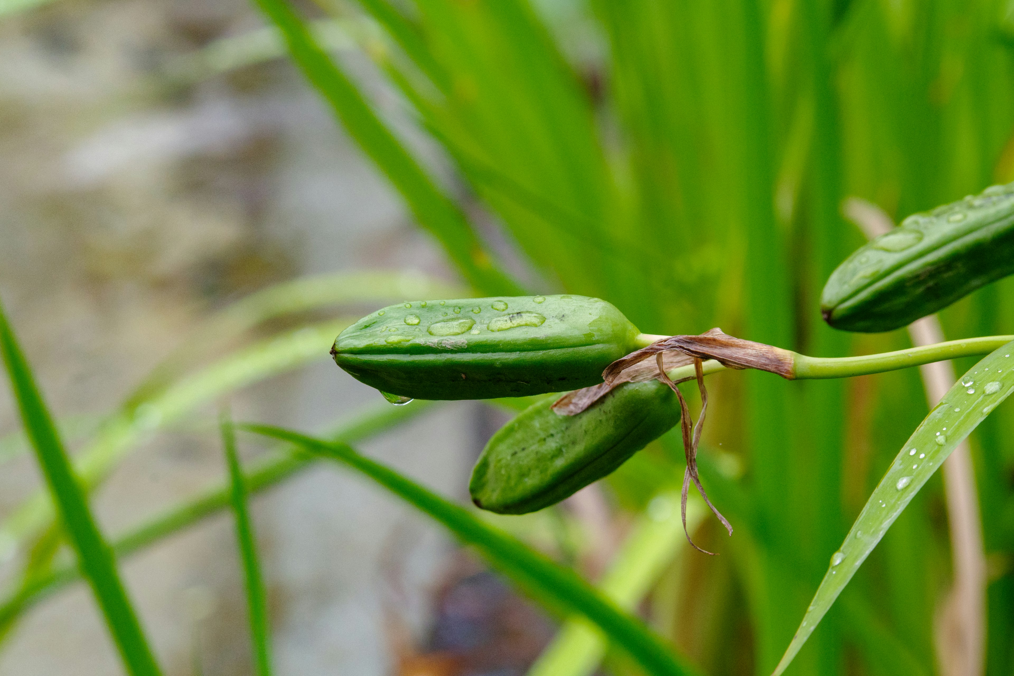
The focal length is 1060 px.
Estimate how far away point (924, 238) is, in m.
0.177
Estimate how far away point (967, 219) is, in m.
0.174
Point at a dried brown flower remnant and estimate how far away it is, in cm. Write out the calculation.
Location: (676, 359)
Edge pixels: (559, 413), (792, 353)
Size in pixels = √((792 - 559)² + (413 - 353)²) = 241 px
Physical size ≈ 4.0 cm
Distance = focal length × physical size / size in pixels = 1060 × 4.0 / 241 = 17.6 cm
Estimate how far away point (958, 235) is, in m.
0.174
